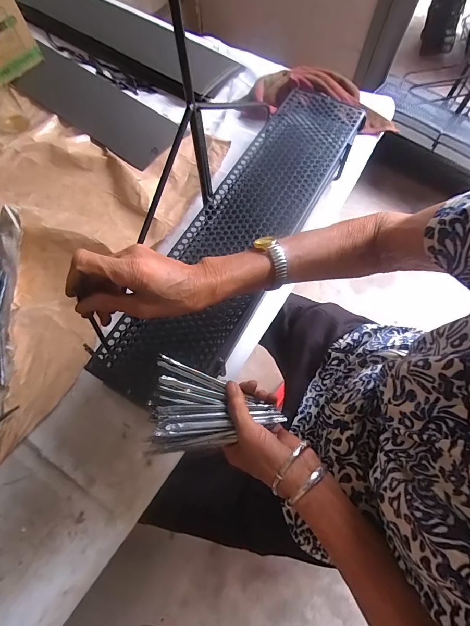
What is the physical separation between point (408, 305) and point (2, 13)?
1357 mm

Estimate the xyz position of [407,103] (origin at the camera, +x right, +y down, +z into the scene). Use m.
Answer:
(0.794, -0.962, 1.456)

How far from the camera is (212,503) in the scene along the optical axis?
48.6cm

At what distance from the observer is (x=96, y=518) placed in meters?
0.410

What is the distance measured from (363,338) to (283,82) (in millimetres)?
606

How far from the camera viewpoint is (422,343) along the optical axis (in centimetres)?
34.2

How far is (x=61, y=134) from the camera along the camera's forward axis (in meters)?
0.679

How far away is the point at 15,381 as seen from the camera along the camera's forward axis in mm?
471

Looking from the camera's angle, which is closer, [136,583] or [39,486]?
[39,486]

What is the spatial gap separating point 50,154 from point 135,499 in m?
0.647

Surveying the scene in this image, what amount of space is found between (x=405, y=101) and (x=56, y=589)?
6.407ft

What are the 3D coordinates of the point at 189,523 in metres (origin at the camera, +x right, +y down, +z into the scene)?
(-0.070, 0.323, 0.486)

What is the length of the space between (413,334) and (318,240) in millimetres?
213

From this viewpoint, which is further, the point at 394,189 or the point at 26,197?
the point at 394,189

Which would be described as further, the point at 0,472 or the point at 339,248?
the point at 0,472

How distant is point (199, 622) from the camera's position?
2.728 feet

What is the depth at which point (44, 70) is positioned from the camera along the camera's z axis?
75.5cm

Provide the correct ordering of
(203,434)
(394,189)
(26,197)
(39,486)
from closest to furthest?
(203,434)
(39,486)
(26,197)
(394,189)

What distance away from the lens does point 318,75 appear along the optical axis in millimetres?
703

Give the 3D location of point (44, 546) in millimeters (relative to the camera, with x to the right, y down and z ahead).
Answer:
(-239, 292, 397)

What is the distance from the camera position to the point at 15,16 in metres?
0.666

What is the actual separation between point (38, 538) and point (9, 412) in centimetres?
16.9

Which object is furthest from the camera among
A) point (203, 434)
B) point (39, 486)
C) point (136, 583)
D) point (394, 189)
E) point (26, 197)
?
point (394, 189)
